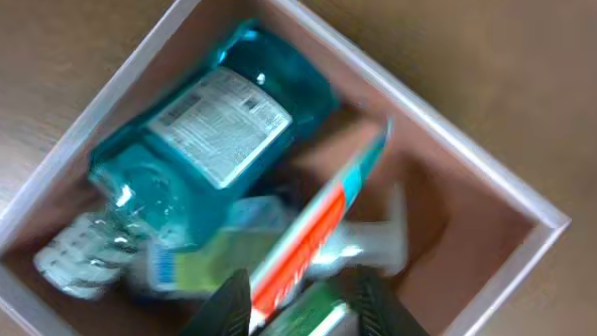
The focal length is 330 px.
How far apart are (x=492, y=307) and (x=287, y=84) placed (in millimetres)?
154

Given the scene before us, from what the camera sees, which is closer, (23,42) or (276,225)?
(276,225)

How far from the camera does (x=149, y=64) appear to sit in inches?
6.16

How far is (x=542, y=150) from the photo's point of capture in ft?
0.748

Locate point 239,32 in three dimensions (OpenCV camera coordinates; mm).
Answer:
(-36, -83, 199)

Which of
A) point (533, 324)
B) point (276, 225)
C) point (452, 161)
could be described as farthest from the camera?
point (533, 324)

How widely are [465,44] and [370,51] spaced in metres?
0.068

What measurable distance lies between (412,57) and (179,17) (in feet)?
0.524

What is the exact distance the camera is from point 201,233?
0.169 meters

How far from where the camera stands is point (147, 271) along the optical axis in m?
0.189

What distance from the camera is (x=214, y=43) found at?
0.629ft

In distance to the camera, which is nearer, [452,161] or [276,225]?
[452,161]

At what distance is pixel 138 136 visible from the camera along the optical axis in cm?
17.1

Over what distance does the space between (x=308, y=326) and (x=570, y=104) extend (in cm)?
23.1

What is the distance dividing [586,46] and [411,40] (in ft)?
0.395

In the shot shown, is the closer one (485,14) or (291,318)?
(291,318)

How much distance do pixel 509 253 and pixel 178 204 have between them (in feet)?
0.517

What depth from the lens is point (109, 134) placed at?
0.167 m

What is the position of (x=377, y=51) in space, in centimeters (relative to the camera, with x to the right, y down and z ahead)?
(5.7, -8.3, 23.4)

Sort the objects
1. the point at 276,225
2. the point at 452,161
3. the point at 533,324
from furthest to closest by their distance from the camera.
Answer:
the point at 533,324
the point at 276,225
the point at 452,161

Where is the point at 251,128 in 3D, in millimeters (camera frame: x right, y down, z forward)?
(-26, -22, 184)

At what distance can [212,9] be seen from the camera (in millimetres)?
168

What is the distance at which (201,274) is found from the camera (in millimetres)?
186
